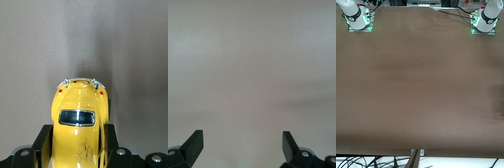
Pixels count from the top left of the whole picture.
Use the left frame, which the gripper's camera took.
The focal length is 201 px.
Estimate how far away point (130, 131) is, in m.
0.218
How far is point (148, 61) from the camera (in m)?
0.208
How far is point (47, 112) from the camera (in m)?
0.224
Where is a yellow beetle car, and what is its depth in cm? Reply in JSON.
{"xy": [78, 113], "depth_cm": 14.2}
